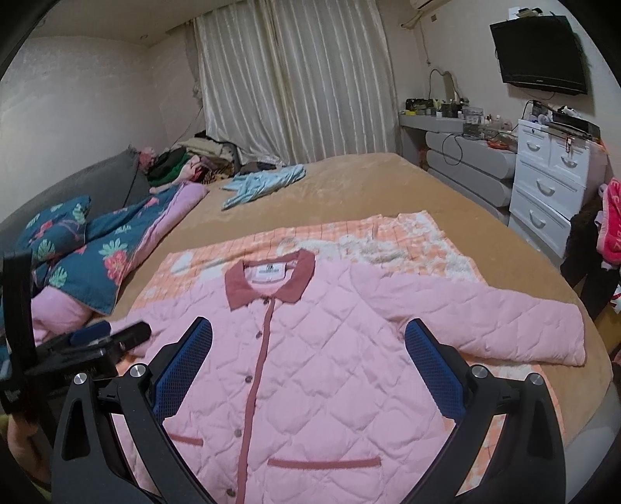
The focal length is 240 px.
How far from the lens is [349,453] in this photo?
0.219 meters

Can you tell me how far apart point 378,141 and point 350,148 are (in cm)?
36.0

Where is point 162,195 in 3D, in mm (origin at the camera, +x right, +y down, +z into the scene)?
(-932, -383, 1284)

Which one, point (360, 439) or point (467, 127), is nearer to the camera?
point (360, 439)

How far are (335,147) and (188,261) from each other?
2372 millimetres

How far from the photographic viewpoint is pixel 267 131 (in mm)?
2473

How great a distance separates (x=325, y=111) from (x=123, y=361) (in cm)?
281.2

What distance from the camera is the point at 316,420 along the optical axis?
272mm

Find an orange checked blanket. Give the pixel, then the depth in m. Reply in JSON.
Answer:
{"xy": [419, 237], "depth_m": 0.624}

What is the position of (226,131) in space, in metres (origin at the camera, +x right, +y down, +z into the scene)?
(-0.964, -1.469, 2.434)

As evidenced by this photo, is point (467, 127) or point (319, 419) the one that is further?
point (467, 127)

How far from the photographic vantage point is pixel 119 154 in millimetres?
1567

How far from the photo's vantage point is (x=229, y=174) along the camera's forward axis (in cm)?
239.5

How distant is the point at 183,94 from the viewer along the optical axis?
86.79 inches

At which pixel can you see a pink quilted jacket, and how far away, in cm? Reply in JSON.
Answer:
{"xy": [330, 337], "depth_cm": 40.3}

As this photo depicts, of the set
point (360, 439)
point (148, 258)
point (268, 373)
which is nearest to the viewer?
point (360, 439)

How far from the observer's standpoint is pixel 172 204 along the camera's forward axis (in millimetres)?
1253

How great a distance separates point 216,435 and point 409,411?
0.277 m

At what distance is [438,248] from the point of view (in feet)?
1.854
